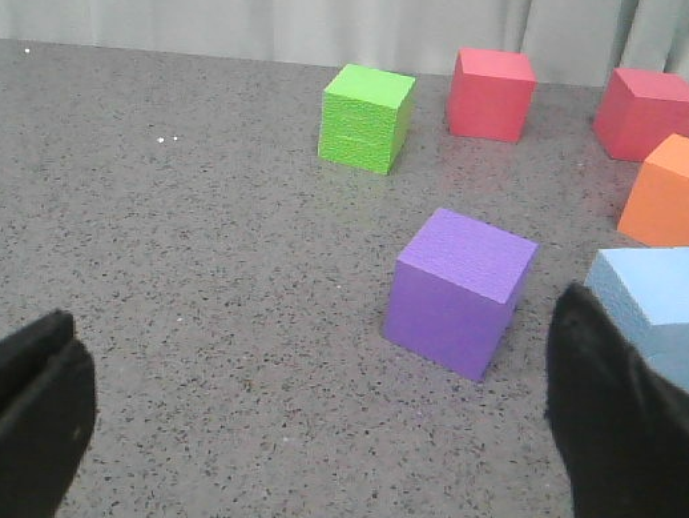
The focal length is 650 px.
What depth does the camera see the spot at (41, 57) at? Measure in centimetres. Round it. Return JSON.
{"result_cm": 64}
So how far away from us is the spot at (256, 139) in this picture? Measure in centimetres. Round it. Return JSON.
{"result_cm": 55}
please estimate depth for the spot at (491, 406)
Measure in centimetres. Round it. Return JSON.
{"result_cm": 35}
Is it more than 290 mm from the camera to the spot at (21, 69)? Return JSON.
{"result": true}
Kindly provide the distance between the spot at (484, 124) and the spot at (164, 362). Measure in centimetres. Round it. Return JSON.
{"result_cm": 36}
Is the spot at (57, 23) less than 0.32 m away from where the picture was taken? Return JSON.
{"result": false}
